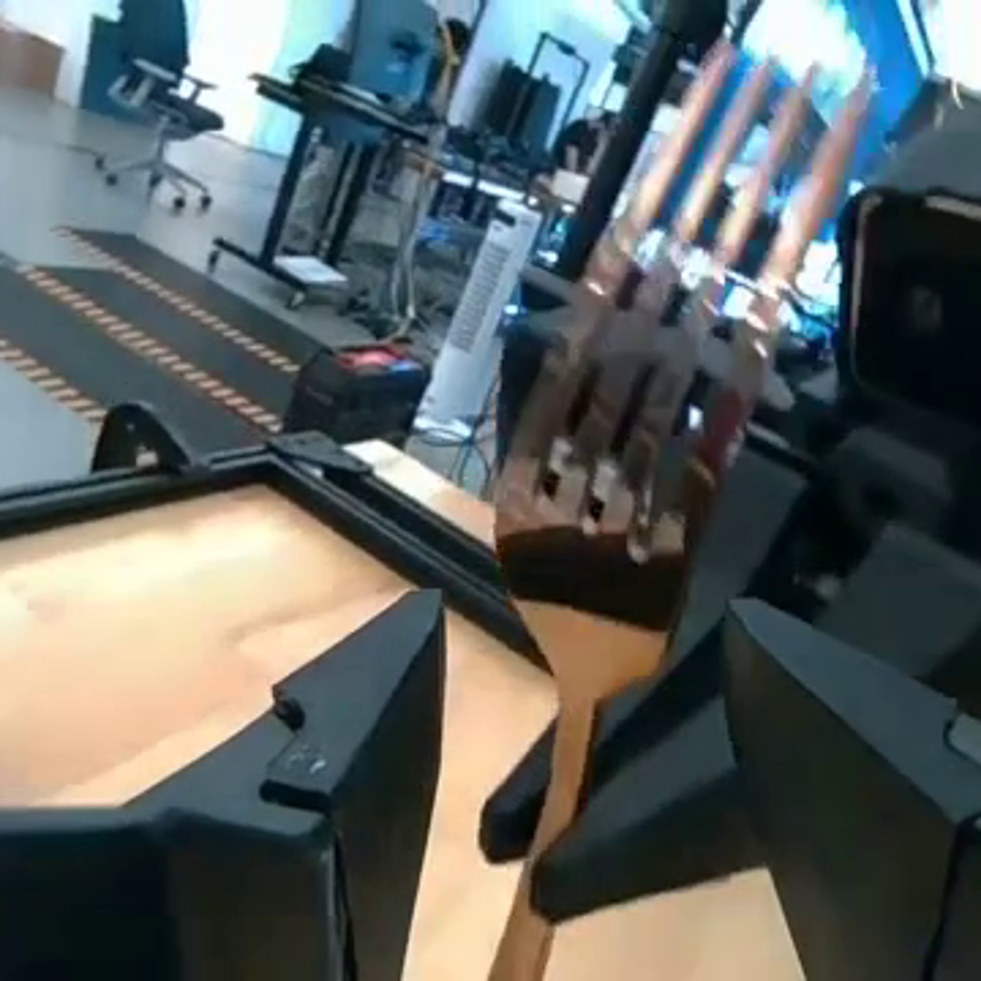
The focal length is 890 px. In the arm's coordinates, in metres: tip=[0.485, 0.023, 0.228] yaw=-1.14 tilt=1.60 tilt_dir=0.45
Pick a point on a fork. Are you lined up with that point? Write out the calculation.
Fork: at (606, 486)
Spot straight below the gripper: (496, 851)
Offset right in the picture ≈ -0.005 m (as if seen from straight overhead; perspective puts the point's pixel right of the landing spot)
Offset up in the picture ≈ 0.015 m
Picture right, in the arm's axes = (cos(yaw), sin(yaw)) = (cos(-1.14), sin(-1.14)) = (0.418, -0.909)
Picture up, in the arm's axes = (-sin(yaw), cos(yaw)) = (0.909, 0.418)
Move = offset right × picture right + offset up × picture up = -0.005 × (0.418, -0.909) + 0.015 × (0.909, 0.418) = (0.012, 0.011) m
Target = tip + move = (0.485, 0.023) + (0.012, 0.011) = (0.497, 0.034) m
Length of the move = √(0.012² + 0.011²) = 0.016 m
Lined up (within 0.02 m)? 0.016 < 0.02, so yes
